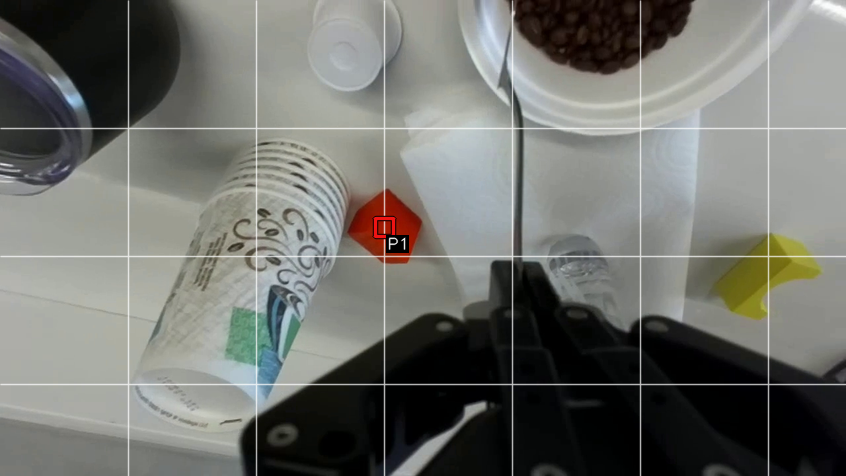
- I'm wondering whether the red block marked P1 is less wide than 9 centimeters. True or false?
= true
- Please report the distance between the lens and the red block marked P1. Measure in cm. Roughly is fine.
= 35
